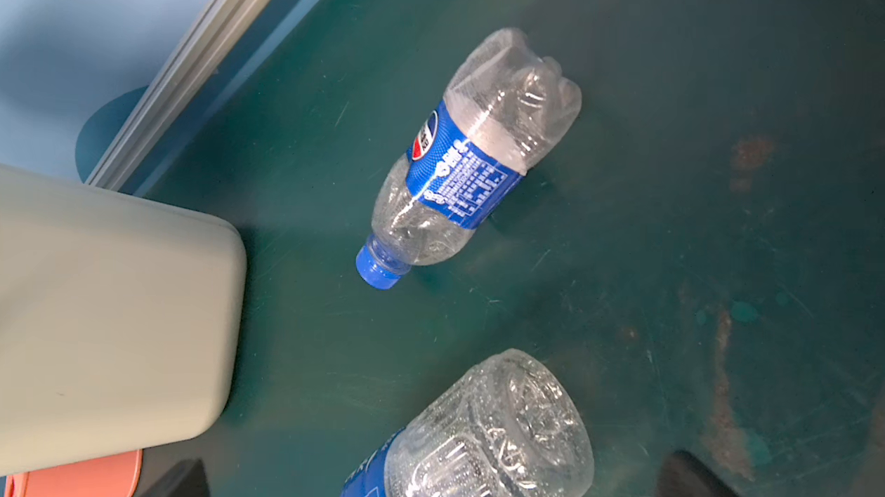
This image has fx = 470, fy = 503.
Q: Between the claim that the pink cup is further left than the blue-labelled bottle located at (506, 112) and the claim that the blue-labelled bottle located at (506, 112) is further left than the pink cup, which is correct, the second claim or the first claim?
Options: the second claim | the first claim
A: the first claim
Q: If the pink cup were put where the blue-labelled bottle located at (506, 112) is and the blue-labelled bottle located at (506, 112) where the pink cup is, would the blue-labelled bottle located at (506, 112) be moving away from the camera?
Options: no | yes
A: yes
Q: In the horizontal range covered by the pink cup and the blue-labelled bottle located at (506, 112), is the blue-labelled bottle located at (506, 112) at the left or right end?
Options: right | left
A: right
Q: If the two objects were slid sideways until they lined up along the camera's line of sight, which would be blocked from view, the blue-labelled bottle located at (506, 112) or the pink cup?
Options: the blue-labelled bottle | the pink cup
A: the pink cup
